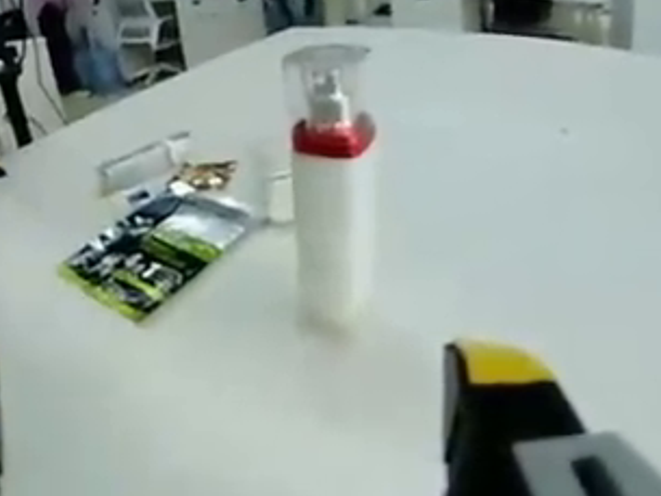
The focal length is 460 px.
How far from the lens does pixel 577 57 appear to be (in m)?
0.794

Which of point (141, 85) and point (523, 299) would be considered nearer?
point (523, 299)

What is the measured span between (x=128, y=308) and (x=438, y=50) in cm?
78.4

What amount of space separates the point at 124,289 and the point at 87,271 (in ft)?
0.147

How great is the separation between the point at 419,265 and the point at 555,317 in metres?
0.110

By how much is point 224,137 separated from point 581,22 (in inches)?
124.25

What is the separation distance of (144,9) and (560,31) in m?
3.086

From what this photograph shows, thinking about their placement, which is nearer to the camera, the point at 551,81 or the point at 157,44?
the point at 551,81

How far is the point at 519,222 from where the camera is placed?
365 millimetres

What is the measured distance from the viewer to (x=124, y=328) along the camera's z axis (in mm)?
284

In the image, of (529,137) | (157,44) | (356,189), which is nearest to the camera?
(356,189)

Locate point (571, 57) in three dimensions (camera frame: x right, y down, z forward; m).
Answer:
(0.523, -0.350, 0.790)

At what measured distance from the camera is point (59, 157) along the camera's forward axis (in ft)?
1.701

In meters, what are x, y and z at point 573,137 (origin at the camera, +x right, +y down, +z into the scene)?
(0.303, -0.114, 0.488)

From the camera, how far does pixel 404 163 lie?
1.511 ft

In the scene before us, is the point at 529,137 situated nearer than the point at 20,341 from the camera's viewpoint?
No

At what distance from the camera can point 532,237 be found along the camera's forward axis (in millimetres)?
347

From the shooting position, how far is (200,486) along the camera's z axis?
0.197 metres

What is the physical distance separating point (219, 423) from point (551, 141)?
0.457 m

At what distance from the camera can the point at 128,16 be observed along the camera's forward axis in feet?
9.547

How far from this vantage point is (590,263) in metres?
0.315

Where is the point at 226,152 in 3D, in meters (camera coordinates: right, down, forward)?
(-0.119, -0.110, 0.505)

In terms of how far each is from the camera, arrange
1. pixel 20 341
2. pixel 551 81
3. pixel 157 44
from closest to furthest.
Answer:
pixel 20 341 < pixel 551 81 < pixel 157 44
